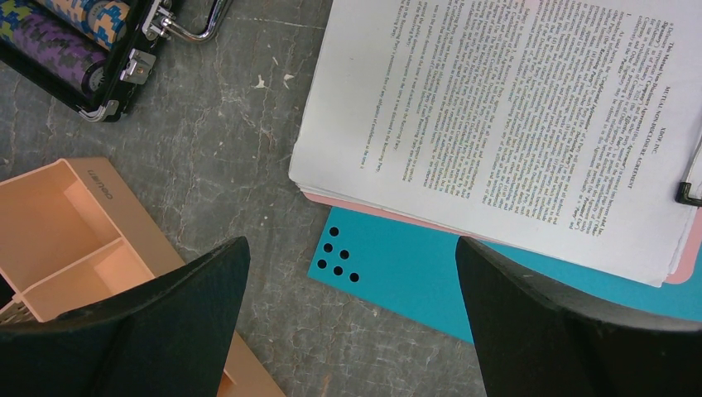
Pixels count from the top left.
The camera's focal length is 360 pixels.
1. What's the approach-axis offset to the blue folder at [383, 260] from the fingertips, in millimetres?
71 mm from the fingertips.
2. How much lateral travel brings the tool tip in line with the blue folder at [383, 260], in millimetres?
Looks like 25 mm to the right.
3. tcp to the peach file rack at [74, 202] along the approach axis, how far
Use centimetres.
13.9 cm or so.
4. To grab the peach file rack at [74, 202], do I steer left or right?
Looks like left.
